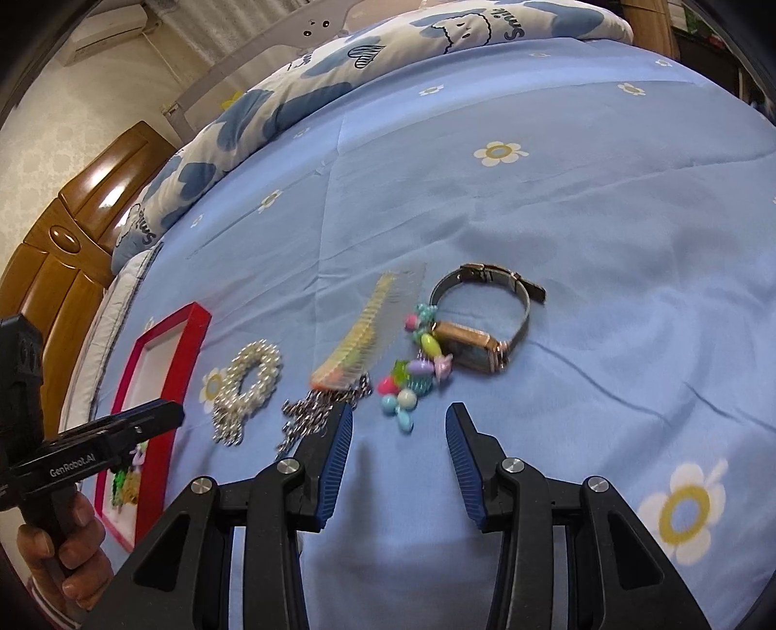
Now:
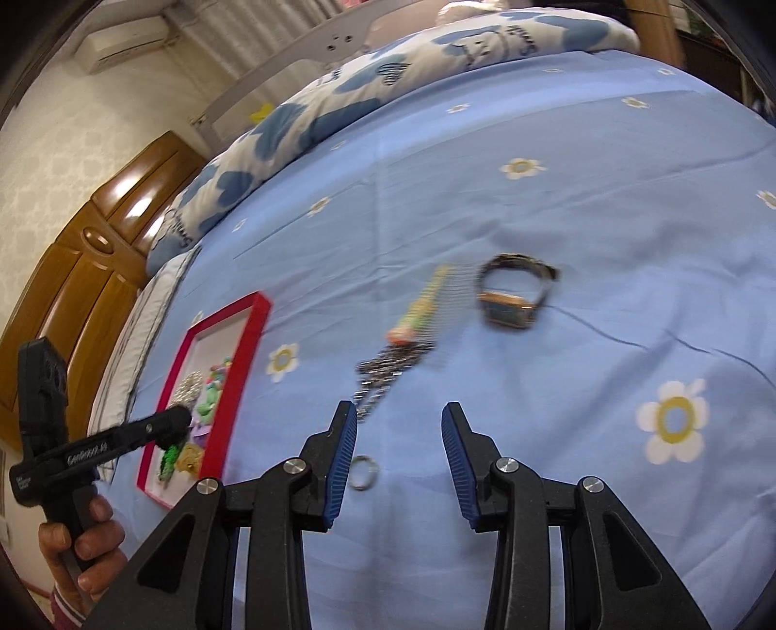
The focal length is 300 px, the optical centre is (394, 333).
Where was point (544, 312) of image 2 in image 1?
[523, 351]
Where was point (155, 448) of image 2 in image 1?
[108, 473]
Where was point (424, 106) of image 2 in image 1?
[396, 89]
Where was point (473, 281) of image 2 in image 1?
[426, 300]
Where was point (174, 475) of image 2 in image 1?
[123, 503]
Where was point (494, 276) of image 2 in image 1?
[457, 295]
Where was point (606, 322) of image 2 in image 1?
[606, 371]
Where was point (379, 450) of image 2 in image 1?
hidden
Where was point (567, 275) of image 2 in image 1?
[555, 297]
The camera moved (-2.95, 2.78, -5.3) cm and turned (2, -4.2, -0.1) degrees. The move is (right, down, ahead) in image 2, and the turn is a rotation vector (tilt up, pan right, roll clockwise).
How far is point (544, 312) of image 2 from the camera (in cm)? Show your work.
Match in image 1: (523, 351)
Lens distortion: too large to triangulate
Depth by eye ≈ 18.5 cm
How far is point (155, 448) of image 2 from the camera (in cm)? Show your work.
Match in image 1: (108, 473)
Lens distortion: too large to triangulate
Depth by eye ≈ 31.9 cm
